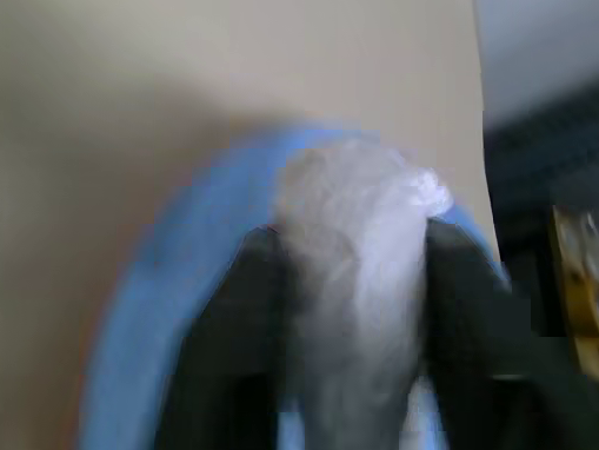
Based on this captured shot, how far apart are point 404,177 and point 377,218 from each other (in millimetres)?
12

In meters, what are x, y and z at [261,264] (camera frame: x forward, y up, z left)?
(0.074, -0.006, 0.006)

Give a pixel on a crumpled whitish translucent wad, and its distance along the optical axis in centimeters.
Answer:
(352,277), 7.1 centimeters

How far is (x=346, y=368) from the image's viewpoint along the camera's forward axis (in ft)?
0.235

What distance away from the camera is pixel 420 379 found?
77 millimetres

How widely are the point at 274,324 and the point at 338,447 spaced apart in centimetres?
2.3

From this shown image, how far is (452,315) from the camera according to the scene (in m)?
0.065

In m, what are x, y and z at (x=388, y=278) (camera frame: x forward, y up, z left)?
(0.072, -0.008, -0.014)

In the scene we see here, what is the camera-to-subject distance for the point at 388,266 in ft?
0.238

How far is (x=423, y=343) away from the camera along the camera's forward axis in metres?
0.075

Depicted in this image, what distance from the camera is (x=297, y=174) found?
84 millimetres

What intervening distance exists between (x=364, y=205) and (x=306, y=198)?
10 mm

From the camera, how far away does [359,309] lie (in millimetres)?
71

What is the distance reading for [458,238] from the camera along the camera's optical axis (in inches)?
3.13
